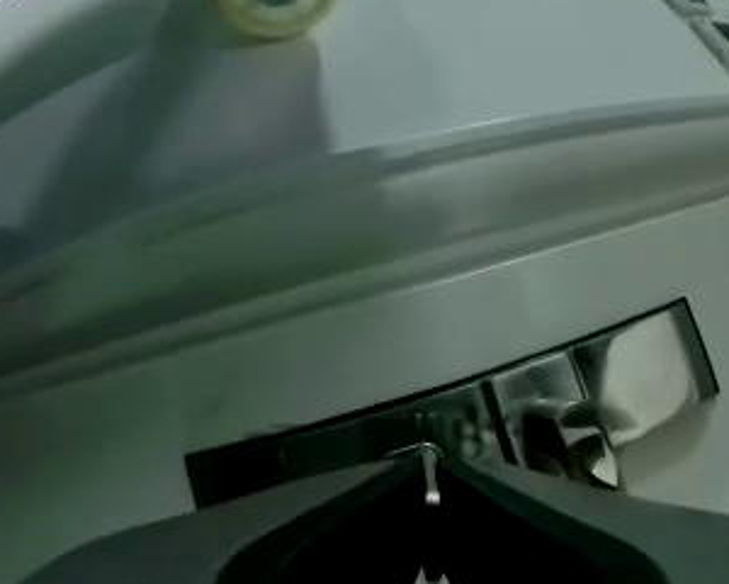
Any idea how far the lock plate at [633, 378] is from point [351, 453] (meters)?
0.164 m
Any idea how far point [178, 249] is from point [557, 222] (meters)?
0.262 m
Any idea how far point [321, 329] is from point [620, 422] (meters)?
0.180 m
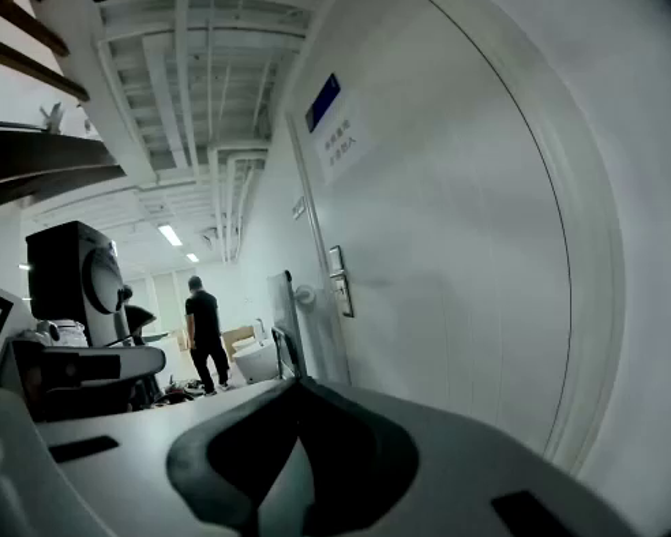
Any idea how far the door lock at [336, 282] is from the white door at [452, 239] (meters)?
0.597 m
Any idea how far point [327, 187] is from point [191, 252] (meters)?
3.675 m
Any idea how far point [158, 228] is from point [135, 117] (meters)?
1.862 m
